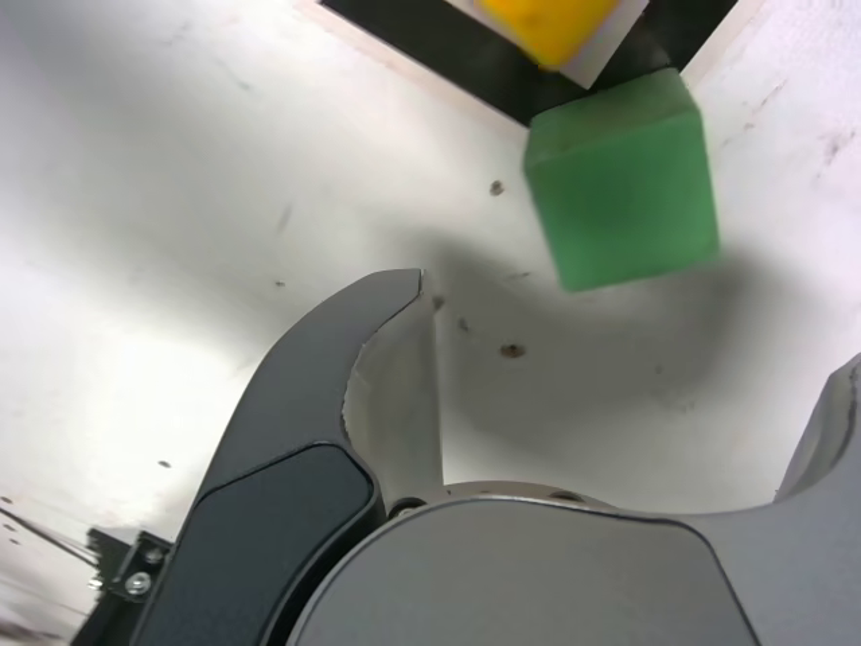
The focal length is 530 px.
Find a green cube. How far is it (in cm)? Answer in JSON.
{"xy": [616, 160], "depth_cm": 11.9}
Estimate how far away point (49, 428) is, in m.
0.346
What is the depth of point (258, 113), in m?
0.175
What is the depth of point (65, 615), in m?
0.638
